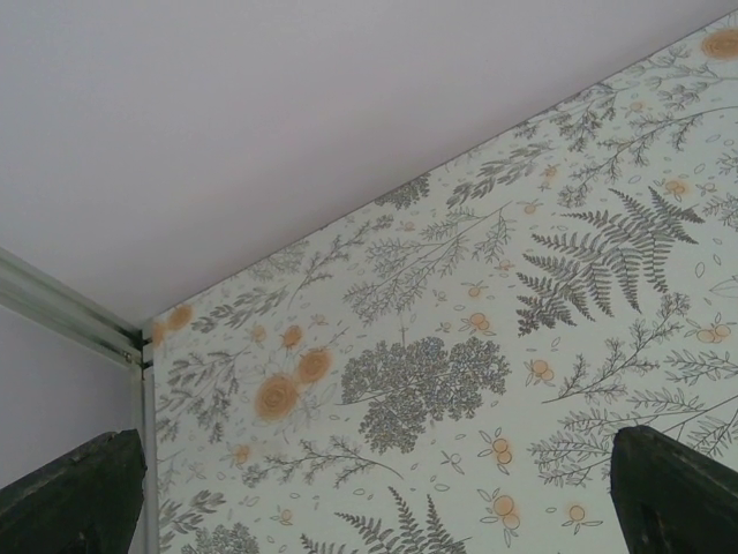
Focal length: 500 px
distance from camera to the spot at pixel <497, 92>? 46.4cm.
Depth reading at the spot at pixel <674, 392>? 31.0cm.
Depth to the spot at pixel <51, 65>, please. 33.8cm.
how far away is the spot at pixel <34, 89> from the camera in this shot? 34.5cm.
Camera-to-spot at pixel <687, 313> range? 33.1cm.
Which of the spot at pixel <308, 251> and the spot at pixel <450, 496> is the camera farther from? The spot at pixel <308, 251>.
